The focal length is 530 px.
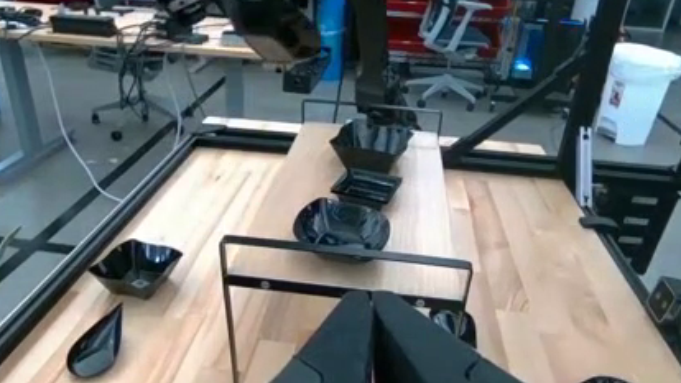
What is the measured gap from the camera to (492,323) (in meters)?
0.633

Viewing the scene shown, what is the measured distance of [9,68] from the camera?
262.8cm

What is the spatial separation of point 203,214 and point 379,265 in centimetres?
45.1

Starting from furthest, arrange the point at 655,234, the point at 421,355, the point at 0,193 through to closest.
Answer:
the point at 0,193 > the point at 655,234 > the point at 421,355

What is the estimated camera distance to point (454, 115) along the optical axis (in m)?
3.754

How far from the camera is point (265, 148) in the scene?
3.521 feet

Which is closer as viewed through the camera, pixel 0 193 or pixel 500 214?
pixel 500 214

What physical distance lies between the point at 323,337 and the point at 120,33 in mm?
2424

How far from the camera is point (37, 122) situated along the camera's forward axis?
2.869m

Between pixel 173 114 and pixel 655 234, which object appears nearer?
pixel 655 234

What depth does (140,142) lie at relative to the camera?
3184mm

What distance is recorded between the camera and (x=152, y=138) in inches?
127.14

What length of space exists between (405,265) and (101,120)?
11.222 ft

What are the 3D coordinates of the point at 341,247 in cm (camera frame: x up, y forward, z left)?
(-4.6, 43.4, 0.0)

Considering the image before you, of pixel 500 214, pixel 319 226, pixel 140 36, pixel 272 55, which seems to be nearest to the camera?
pixel 319 226

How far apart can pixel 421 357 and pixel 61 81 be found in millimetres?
4392

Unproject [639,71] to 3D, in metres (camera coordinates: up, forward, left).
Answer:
(0.747, 3.432, -1.871)

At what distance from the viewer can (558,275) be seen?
0.737 m

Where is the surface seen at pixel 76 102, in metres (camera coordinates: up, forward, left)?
(0.593, 3.560, 1.775)

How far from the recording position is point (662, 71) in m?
3.405

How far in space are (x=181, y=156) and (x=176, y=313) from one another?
1.497ft

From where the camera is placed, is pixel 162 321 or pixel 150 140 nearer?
pixel 162 321

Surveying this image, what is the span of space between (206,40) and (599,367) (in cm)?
202.6
